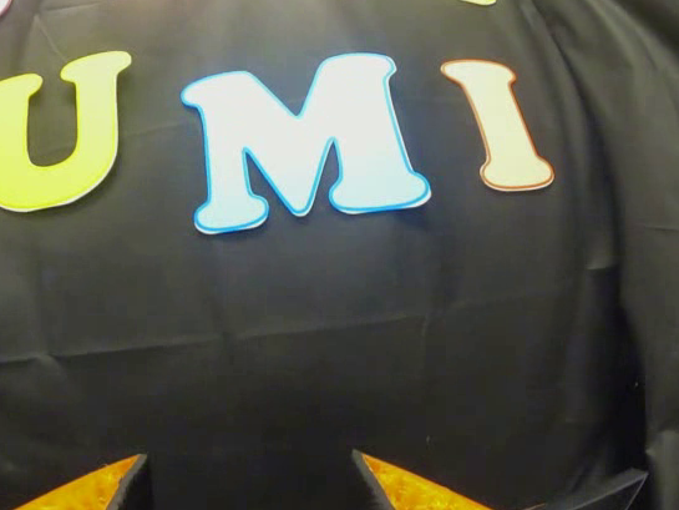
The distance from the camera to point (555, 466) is 66.6 cm.
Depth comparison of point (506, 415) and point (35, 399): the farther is point (506, 415).
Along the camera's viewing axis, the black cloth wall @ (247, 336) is 56.3 cm out.
